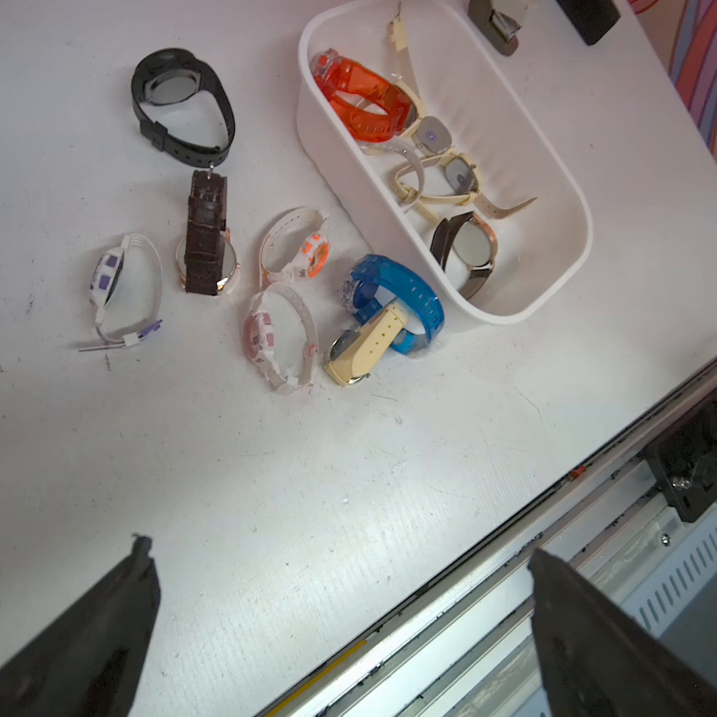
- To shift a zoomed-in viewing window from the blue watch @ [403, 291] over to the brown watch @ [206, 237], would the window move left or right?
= left
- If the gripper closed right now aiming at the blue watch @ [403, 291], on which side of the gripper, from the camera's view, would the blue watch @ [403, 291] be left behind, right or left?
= right
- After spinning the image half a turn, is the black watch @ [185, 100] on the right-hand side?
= yes
